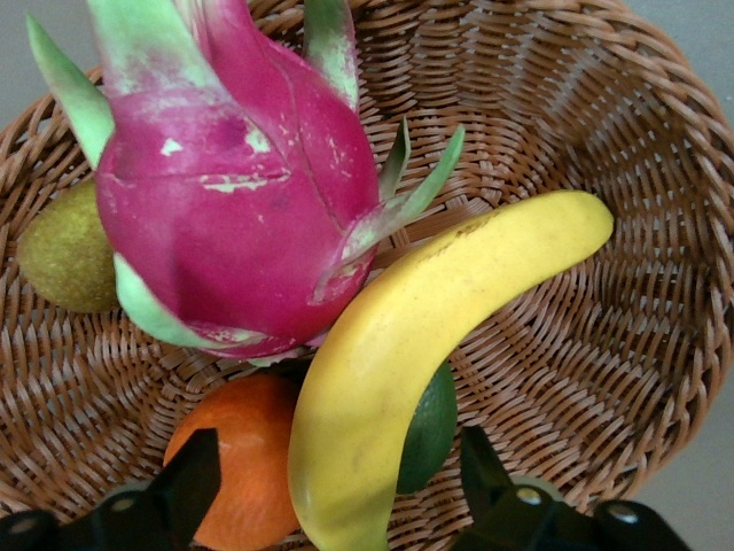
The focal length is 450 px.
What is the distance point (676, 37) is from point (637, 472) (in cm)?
20.6

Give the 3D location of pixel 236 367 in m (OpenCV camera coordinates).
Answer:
(-0.072, 0.049, 0.239)

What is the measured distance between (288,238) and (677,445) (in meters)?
0.171

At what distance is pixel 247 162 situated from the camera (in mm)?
116

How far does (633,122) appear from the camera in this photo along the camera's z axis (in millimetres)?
170

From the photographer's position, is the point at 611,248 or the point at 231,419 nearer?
the point at 231,419

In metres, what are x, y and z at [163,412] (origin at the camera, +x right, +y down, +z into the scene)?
(-0.114, 0.074, 0.243)

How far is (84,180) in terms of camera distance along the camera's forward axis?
19.5 centimetres

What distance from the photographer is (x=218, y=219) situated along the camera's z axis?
118 mm

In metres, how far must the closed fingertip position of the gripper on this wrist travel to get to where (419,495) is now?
0.072

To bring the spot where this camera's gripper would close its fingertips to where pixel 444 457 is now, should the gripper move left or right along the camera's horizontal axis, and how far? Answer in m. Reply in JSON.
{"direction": "right", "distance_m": 0.042}

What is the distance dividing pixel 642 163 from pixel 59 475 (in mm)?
298

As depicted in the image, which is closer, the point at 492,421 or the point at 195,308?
the point at 195,308

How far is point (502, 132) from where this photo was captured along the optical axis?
21.1 centimetres

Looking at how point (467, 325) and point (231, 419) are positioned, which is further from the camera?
point (231, 419)

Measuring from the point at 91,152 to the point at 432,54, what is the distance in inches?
5.29

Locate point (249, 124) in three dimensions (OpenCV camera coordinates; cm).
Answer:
(-3.1, -4.0, 11.5)

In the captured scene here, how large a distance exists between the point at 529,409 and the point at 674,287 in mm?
86

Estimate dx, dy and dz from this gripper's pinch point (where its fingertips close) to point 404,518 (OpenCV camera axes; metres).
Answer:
(0.027, 0.052, 0.040)

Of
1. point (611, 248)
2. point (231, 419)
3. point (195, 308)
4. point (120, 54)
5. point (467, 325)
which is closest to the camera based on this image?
point (120, 54)

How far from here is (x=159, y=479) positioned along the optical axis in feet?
0.386

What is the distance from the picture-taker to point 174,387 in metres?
0.241

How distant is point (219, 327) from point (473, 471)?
0.285 ft

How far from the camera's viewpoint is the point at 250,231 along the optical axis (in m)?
0.122

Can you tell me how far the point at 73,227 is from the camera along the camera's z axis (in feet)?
0.567

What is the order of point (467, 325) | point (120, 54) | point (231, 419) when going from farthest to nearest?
point (231, 419)
point (467, 325)
point (120, 54)

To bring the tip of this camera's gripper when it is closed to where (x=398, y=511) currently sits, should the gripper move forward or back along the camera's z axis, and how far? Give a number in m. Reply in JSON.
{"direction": "forward", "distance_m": 0.044}
